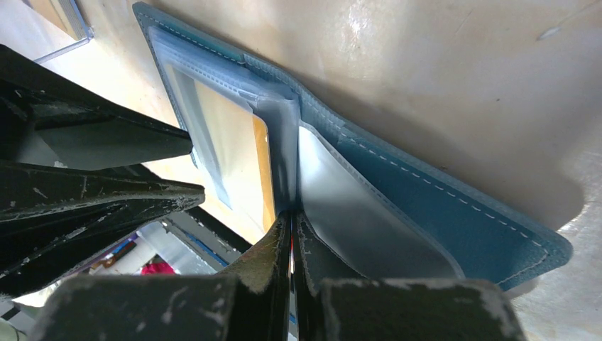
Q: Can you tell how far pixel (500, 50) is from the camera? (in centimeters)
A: 5.6 centimeters, roughly.
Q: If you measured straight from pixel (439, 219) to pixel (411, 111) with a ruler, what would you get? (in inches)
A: Best guess: 1.2 inches.
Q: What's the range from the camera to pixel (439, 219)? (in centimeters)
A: About 8.4 centimeters.
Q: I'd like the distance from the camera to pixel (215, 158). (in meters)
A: Somewhere near 0.142 meters.
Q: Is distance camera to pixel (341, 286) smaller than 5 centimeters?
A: Yep.
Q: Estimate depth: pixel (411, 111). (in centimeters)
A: I'd say 7.6 centimeters.
